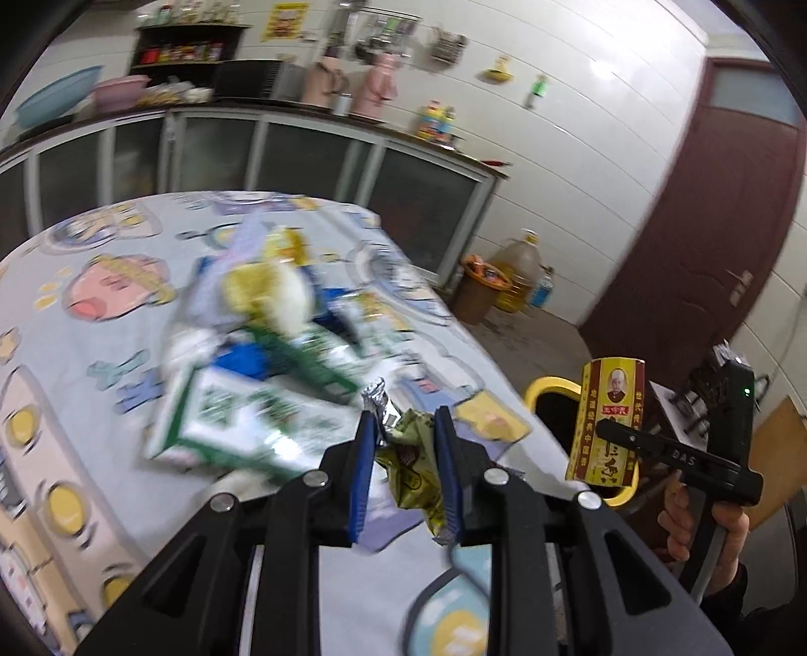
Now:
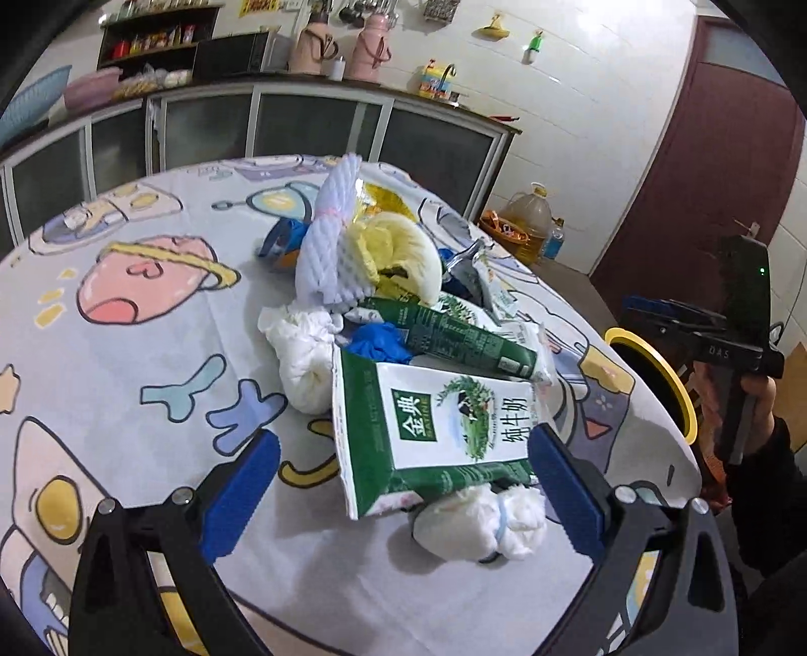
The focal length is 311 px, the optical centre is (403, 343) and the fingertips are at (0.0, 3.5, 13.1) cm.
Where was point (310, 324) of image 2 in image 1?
[192, 338]
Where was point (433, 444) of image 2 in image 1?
[225, 430]
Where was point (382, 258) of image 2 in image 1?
[253, 293]
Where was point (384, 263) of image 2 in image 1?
[251, 297]
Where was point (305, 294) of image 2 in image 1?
[190, 316]
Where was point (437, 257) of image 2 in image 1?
[303, 295]
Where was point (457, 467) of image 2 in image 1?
[240, 449]
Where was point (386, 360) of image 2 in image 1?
[235, 370]
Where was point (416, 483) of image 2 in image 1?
[196, 449]
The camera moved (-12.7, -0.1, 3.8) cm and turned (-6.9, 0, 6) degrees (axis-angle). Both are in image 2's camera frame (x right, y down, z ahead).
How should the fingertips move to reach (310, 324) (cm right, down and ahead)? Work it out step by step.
In image 1: (192, 338)
Lens distortion: too large to triangulate
Depth ~ 19.0 cm
Right of the camera ~ -5.9 cm
Down from the camera ~ -1.2 cm
From the fingertips = (right, down, depth) - fingertips = (-5.9, -1.2, 19.0) - (0.0, 3.5, 13.1) = (-5.9, -4.7, 5.9) cm
Would closing now pinch that exact spot? no
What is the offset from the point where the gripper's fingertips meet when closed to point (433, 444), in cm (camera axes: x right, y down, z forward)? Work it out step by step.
In image 1: (225, 430)
Lens distortion: too large to triangulate
Depth ~ 14.7 cm
Right of the camera ~ 1.5 cm
Down from the camera ~ 5.0 cm
From the fingertips = (right, down, depth) - fingertips = (1.5, 5.0, 14.7) - (0.0, 3.5, 13.1) = (1.5, 1.5, 1.6) cm
Would closing now pinch that exact spot? no
